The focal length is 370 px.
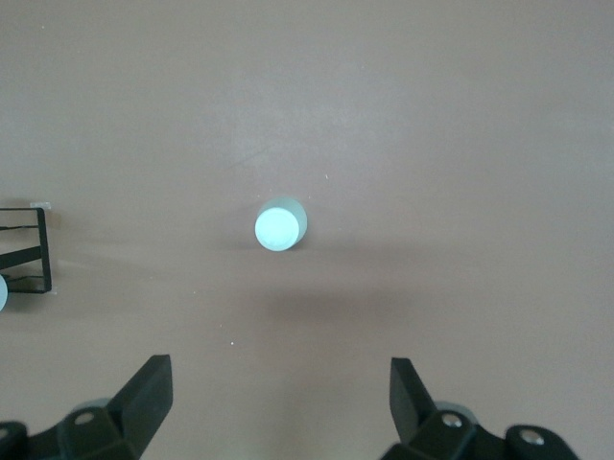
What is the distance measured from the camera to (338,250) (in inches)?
22.19

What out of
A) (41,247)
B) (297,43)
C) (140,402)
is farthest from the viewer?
(41,247)

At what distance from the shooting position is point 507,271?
56.5 centimetres

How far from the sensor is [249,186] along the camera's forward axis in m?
0.550

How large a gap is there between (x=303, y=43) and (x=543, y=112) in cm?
35.8

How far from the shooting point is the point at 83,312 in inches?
22.94

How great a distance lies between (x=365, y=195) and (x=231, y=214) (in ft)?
0.659

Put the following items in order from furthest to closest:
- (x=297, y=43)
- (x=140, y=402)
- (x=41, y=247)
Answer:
(x=41, y=247)
(x=297, y=43)
(x=140, y=402)

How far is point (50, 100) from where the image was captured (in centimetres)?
53.4

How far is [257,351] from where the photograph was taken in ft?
1.933

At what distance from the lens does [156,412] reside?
0.136 m

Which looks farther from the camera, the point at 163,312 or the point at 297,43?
the point at 163,312

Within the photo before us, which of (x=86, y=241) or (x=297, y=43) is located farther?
(x=86, y=241)

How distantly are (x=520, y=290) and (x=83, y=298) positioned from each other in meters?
0.681

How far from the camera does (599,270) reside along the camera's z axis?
56.3 cm

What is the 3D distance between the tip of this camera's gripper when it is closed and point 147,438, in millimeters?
60

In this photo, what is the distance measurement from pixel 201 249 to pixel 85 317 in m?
0.221

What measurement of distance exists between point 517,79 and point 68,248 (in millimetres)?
712

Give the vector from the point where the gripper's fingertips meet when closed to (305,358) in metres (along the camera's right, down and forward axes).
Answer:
(0.005, 0.143, 0.427)

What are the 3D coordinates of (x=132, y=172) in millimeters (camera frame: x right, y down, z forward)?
(-262, -88, 549)

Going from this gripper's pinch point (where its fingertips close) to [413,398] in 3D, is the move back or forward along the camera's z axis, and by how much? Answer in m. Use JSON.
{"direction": "back", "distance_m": 0.047}

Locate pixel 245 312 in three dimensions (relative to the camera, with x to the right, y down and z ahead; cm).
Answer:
(-10.0, 12.7, 58.0)

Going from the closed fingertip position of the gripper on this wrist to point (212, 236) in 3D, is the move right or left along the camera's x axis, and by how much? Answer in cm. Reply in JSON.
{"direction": "left", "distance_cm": 13.6}

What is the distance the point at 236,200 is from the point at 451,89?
13.76 inches

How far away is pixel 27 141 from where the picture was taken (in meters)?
0.544

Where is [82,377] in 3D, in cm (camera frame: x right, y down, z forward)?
(-36.9, 23.8, 60.0)
